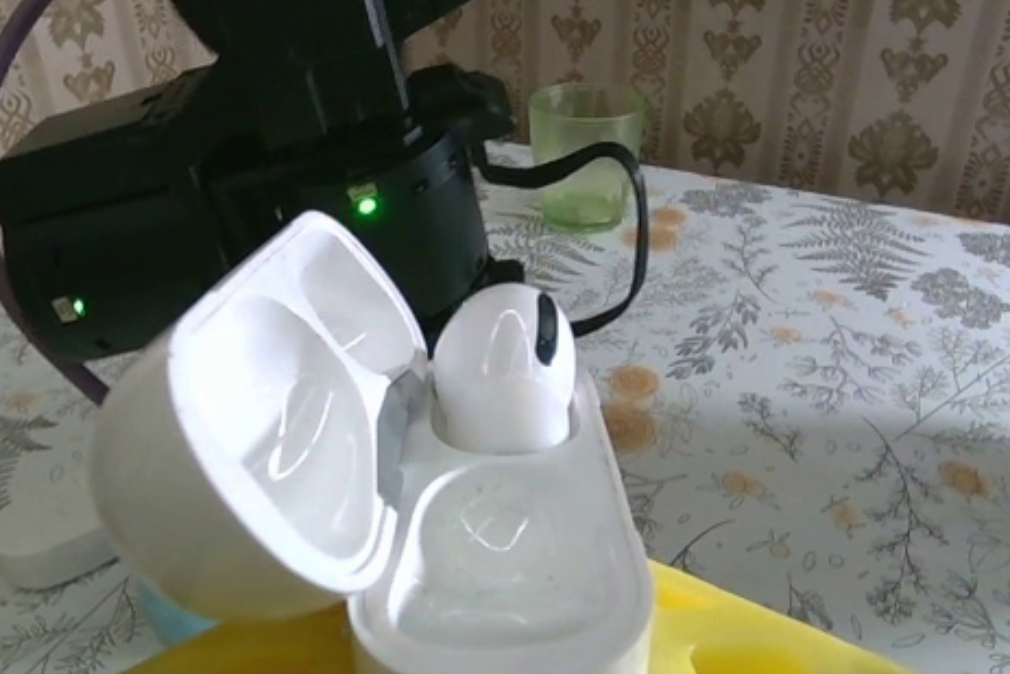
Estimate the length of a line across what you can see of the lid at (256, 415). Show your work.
True span: about 2.2 cm
Opposite edges: (173, 327), (387, 554)
Apparent span = sqrt((387 - 173)^2 + (554 - 327)^2) = 312 px
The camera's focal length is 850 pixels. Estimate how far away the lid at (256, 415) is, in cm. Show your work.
Distance from the camera = focal length * true span / apparent span = 850 * 2.2 / 312 = 6.0 cm
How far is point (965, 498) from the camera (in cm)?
38.5
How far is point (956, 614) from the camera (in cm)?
33.1
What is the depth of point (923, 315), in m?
0.520
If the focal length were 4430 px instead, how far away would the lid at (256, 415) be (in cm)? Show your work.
Distance from the camera = focal length * true span / apparent span = 4430 * 2.2 / 312 = 31.2 cm
